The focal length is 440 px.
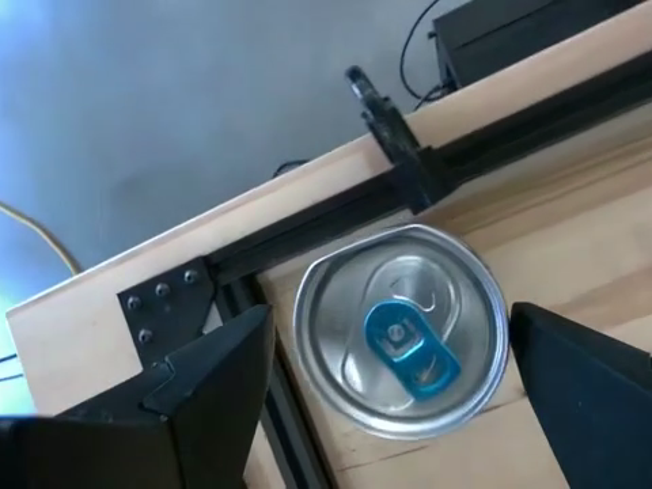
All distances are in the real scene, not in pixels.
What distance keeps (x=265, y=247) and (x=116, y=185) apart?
1.10 meters

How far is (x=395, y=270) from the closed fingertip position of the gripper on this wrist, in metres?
0.02

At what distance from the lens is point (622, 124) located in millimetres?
201

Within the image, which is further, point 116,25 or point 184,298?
point 116,25

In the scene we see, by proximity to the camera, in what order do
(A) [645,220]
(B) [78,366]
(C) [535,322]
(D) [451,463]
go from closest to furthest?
(C) [535,322], (A) [645,220], (D) [451,463], (B) [78,366]

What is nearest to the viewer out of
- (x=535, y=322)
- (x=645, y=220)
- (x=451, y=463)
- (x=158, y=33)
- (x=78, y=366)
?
(x=535, y=322)

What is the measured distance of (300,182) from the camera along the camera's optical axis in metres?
0.24

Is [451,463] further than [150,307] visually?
No

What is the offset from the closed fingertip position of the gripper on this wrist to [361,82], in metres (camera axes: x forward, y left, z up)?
(0.096, 0.001, 0.096)

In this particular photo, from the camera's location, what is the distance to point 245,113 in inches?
42.62

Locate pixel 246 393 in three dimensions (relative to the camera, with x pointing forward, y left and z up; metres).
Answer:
(0.086, 0.015, -0.029)

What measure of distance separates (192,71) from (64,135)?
1.396ft

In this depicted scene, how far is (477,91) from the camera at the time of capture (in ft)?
0.70

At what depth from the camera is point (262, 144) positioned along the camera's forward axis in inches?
41.54

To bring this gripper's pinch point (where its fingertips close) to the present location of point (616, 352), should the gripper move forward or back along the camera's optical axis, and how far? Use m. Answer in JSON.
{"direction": "back", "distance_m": 0.036}

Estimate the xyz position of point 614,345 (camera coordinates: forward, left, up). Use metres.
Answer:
(0.076, -0.053, -0.019)

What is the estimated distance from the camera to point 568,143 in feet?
0.68

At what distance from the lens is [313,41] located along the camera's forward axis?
3.393 ft

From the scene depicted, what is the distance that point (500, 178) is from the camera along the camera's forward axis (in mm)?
218

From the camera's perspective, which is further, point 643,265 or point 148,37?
point 148,37

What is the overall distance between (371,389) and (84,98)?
4.494ft

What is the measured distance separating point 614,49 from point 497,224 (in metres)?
0.10

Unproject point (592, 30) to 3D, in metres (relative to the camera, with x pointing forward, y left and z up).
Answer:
(0.198, -0.126, 0.101)

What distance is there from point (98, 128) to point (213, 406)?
133.6 cm

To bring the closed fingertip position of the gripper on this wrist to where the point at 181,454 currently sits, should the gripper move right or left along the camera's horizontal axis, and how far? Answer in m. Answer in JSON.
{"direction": "left", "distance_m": 0.038}

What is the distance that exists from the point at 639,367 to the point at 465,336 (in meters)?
0.05

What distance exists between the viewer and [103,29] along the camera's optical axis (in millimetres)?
1211
